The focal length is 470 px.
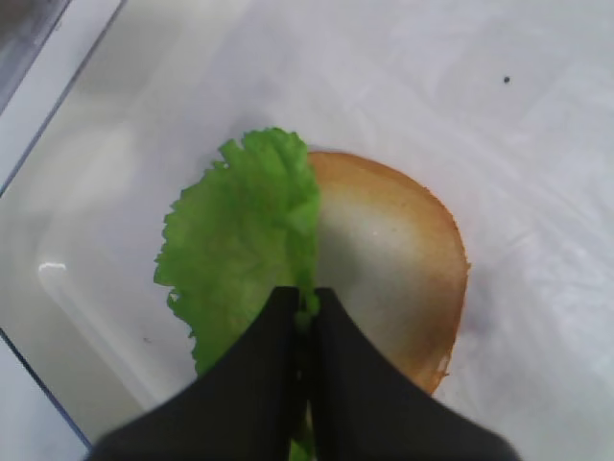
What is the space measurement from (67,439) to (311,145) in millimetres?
179

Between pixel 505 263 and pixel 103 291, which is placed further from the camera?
pixel 103 291

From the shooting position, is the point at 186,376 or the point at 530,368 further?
the point at 186,376

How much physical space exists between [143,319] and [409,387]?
0.519 feet

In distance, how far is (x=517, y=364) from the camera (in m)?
0.157

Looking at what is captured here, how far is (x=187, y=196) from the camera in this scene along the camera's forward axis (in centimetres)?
15.8

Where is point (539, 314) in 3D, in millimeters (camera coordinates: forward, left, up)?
(154, -75, -32)

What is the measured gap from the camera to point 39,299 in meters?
0.219

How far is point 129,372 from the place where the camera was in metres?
0.207

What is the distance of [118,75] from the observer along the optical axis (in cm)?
19.7

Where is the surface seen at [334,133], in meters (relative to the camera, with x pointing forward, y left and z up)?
(0.175, -0.009, 0.031)

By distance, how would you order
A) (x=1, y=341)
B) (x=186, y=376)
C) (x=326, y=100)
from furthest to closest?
1. (x=1, y=341)
2. (x=186, y=376)
3. (x=326, y=100)

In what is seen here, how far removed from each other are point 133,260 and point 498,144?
0.154m

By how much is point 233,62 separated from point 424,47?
0.245 ft

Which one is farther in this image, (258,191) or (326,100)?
(326,100)

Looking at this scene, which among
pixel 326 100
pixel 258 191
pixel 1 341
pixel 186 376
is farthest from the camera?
pixel 1 341

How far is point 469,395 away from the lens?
162 mm

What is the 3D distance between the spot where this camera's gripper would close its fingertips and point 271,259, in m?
0.024

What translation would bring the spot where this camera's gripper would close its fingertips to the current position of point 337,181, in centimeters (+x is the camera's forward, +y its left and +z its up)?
(3.6, -1.0, 3.7)

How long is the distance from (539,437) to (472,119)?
0.108 meters

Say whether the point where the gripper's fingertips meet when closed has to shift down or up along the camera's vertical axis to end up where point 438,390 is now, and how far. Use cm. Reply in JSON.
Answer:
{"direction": "down", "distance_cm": 3.6}

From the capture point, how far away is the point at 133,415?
0.666 feet

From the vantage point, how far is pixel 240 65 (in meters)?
0.188

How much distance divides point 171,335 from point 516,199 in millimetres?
146

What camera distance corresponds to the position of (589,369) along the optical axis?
0.493ft

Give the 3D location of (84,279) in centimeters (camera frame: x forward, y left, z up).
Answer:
(21.4, 10.2, -2.9)

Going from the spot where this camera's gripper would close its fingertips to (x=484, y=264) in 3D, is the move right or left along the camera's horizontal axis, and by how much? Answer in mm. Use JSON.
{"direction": "right", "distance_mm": 60}
